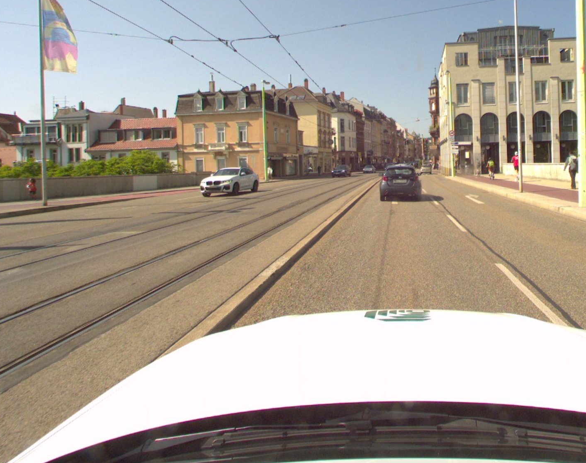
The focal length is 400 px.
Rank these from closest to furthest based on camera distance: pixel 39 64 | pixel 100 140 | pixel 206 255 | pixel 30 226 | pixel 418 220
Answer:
pixel 206 255 < pixel 418 220 < pixel 30 226 < pixel 39 64 < pixel 100 140

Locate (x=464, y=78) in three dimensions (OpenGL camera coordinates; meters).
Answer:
(18.38, 16.12, -38.91)

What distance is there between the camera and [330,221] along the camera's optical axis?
33.9 feet

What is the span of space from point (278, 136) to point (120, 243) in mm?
44436

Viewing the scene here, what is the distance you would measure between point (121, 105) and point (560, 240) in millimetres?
85535

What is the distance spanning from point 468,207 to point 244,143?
3918cm

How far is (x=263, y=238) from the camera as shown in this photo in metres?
8.71

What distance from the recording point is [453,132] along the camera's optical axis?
3705 cm

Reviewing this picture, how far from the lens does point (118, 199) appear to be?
24481mm

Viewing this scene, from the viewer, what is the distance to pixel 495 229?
8589mm

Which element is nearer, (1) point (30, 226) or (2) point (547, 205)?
(2) point (547, 205)

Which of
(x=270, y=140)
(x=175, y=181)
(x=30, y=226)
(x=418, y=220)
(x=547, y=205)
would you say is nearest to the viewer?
(x=418, y=220)

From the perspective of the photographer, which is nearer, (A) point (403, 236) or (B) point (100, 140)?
(A) point (403, 236)

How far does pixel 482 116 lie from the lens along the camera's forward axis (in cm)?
3913

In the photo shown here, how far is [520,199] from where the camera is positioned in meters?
14.1

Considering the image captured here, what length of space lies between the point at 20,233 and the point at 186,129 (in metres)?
41.3

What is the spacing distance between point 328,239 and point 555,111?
40937 millimetres

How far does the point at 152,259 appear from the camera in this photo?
7486mm

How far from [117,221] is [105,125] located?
5127 cm

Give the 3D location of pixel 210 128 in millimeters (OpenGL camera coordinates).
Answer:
(-9561, 12322, -50522)

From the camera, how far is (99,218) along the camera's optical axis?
51.6 ft

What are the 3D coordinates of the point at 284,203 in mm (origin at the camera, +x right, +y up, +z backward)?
(-254, 1142, -16713)
